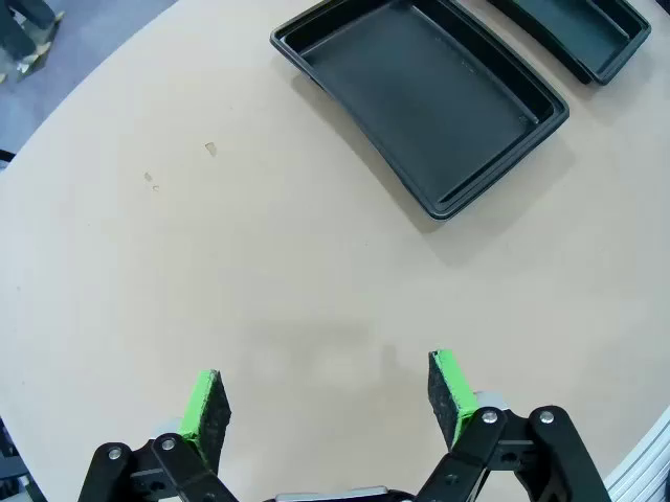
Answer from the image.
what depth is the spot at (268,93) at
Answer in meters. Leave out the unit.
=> 0.277
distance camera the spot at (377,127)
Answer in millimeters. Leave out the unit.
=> 262
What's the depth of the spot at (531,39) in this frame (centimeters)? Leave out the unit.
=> 26.5
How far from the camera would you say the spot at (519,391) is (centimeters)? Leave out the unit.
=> 23.0
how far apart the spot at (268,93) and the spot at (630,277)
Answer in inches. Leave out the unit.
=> 12.7
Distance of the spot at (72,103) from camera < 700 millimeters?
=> Yes.
